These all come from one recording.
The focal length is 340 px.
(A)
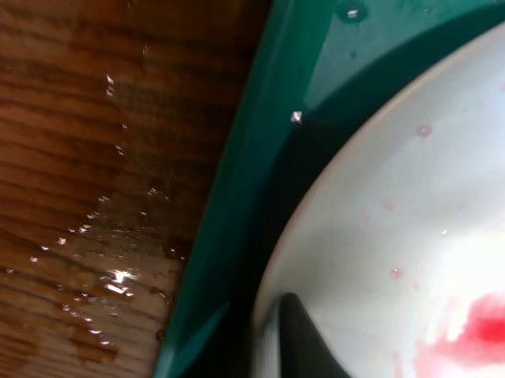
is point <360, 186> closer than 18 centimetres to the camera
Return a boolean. true
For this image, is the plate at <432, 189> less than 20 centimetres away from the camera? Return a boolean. true
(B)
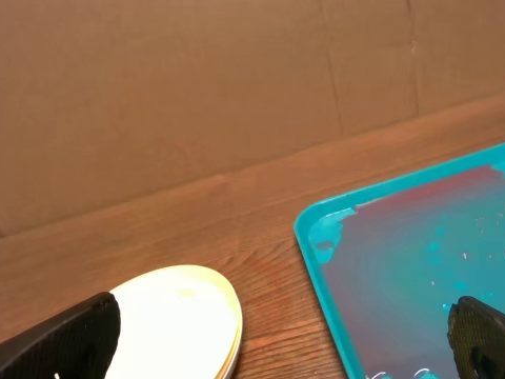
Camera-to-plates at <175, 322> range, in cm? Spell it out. thirty-four centimetres
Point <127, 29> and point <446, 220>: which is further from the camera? point <127, 29>
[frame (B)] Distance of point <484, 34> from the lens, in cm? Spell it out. fifty-five centimetres
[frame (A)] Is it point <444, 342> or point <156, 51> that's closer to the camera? point <156, 51>
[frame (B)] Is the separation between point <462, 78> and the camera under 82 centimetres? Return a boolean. true
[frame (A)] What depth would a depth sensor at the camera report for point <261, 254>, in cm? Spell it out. ten centimetres
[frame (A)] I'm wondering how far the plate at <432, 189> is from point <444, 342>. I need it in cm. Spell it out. six centimetres
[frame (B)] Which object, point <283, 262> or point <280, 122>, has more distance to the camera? point <280, 122>
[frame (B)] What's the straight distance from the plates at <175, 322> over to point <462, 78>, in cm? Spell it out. sixty-one centimetres
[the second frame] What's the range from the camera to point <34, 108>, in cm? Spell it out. fifty-eight centimetres
